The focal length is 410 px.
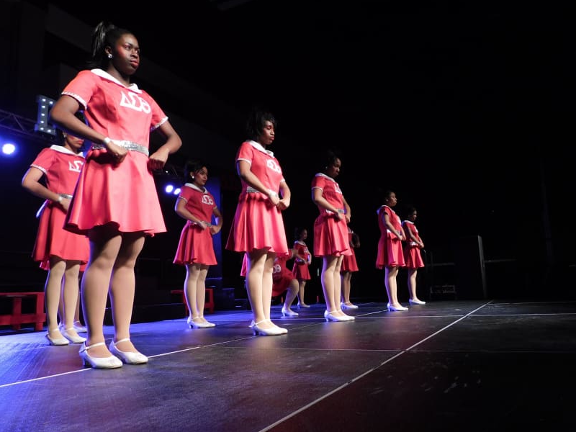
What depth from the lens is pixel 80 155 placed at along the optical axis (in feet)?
9.45

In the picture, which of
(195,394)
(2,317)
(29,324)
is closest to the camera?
(195,394)

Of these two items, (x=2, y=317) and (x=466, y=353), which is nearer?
(x=466, y=353)

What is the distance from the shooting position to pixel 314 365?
1.36 metres

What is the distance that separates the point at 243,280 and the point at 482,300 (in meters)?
6.59

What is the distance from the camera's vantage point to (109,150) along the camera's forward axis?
1578mm

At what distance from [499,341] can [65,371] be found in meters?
1.68

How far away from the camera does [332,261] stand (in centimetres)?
365

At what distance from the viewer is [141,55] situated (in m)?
6.61

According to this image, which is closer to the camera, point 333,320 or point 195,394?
point 195,394

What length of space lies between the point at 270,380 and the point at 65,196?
2.19m

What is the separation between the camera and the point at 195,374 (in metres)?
1.30

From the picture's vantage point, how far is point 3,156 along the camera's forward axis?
6775 millimetres

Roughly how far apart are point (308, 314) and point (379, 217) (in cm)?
147

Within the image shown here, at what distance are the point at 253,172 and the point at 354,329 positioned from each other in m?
1.18

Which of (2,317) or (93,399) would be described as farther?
(2,317)

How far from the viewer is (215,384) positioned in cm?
114

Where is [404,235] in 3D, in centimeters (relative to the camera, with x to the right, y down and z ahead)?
(156, 26, 544)

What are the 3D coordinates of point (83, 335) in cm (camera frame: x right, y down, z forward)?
(-151, 89, 306)

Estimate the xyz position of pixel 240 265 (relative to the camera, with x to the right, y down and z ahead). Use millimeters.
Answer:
(-1252, 1297, 10785)

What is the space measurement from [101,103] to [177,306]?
14.1ft

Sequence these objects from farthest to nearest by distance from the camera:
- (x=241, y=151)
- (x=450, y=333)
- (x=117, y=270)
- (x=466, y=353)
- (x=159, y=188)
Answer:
(x=159, y=188) > (x=241, y=151) > (x=450, y=333) > (x=117, y=270) > (x=466, y=353)

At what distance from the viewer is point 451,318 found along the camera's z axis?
290 cm
